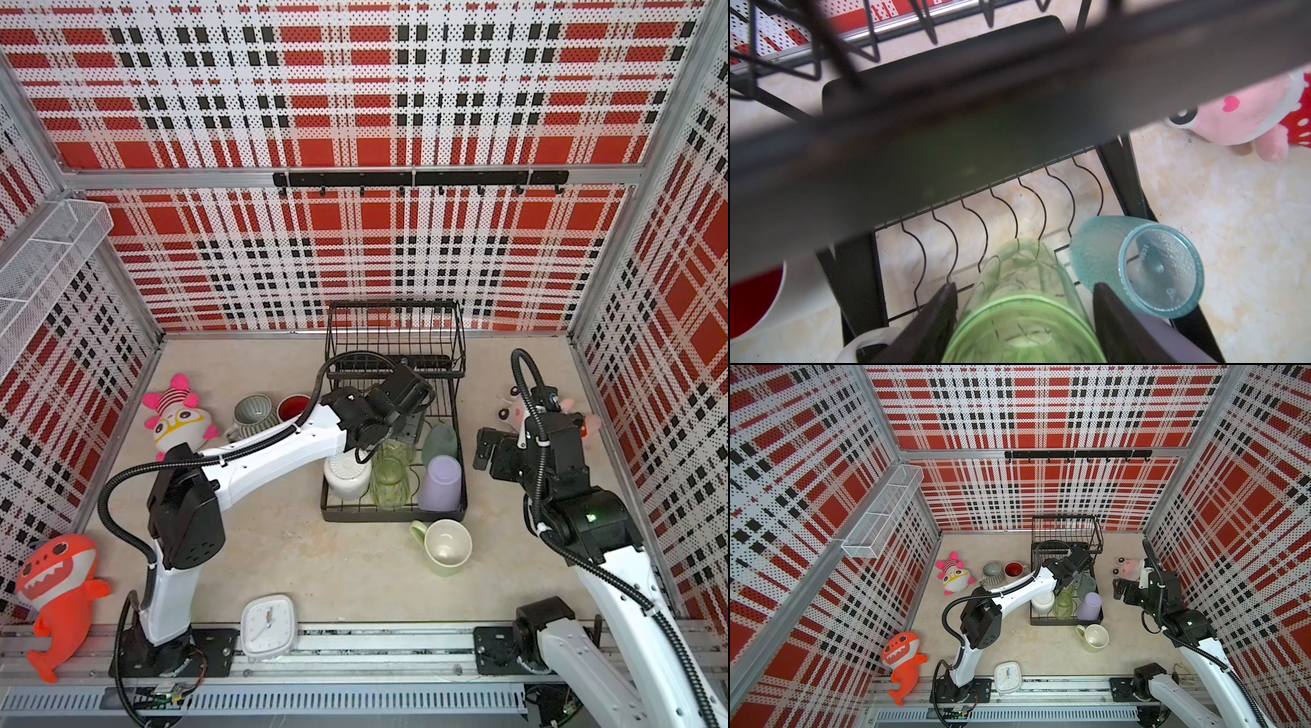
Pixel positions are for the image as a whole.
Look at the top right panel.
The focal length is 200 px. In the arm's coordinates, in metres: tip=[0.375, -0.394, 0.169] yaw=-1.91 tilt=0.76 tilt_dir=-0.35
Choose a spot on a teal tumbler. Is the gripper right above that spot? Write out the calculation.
Teal tumbler: pixel (1138, 264)
Spot straight below the gripper: (1022, 265)
Offset right in the image: about 0.079 m
Offset up in the image: about 0.009 m
Image right, in the arm's axes = (cos(yaw), sin(yaw)) = (cos(-1.91), sin(-1.91)) = (-0.333, -0.943)
Image up, in the arm's axes = (-sin(yaw), cos(yaw)) = (0.943, -0.333)
Move = offset right * image right + offset up * image up = 0.079 * (-0.333, -0.943) + 0.009 * (0.943, -0.333) = (-0.018, -0.077) m
Goal = tip + move = (0.375, -0.394) + (-0.018, -0.077) = (0.357, -0.471) m
Distance to move = sqrt((-0.018)^2 + (-0.077)^2) = 0.079 m
Lined up (within 0.02 m)? 0.079 >= 0.02, so no
